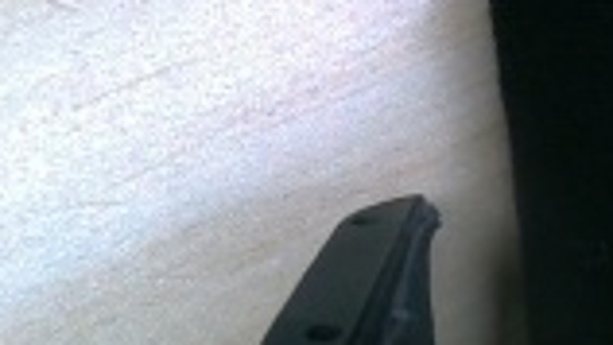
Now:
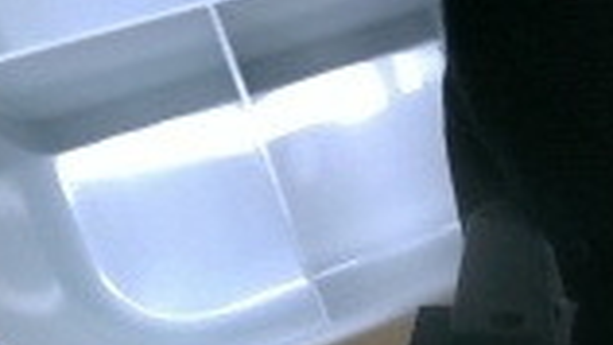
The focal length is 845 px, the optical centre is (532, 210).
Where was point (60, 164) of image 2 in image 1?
out of view
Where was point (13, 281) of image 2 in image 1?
out of view
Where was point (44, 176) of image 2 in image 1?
out of view
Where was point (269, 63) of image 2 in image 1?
out of view
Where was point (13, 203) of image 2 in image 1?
out of view
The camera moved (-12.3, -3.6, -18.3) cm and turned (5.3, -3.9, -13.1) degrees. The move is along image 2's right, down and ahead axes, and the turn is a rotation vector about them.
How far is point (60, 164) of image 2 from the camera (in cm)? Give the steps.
In image 1: out of view, so can't triangulate
Depth ≈ 22.6 cm
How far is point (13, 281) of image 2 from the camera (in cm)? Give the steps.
In image 1: out of view, so can't triangulate
Depth ≈ 18.1 cm
